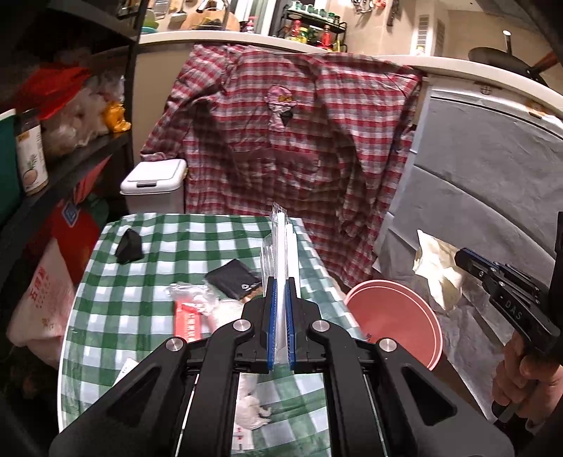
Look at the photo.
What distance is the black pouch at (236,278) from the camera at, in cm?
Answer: About 35.3 centimetres from the camera.
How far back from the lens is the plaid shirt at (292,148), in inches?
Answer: The camera is 25.9 inches from the plaid shirt at (292,148).
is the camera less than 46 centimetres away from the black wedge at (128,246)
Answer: Yes
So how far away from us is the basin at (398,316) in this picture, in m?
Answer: 0.458 metres, roughly.
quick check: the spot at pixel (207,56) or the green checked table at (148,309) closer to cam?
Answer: The closer one is the green checked table at (148,309).
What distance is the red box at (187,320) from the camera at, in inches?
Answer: That's 9.6 inches.
